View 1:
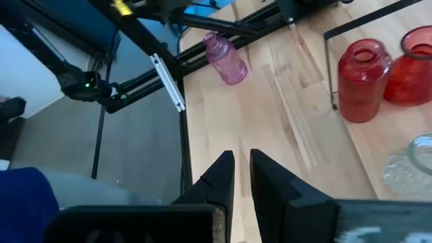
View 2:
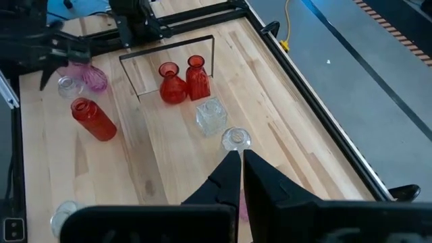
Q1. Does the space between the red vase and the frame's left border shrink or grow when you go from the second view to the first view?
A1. Grow

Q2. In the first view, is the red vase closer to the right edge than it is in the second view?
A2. Yes

